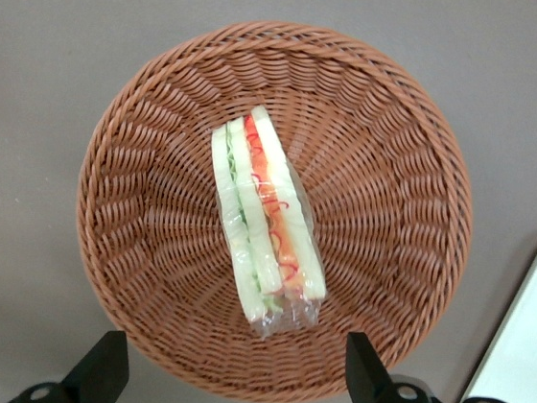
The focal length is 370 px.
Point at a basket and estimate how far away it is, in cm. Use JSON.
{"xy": [399, 224], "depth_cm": 31.1}
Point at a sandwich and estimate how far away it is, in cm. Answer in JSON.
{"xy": [263, 218], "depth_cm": 22.8}
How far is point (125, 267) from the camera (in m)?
0.308
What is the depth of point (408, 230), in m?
0.305
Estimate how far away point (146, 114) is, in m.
0.271
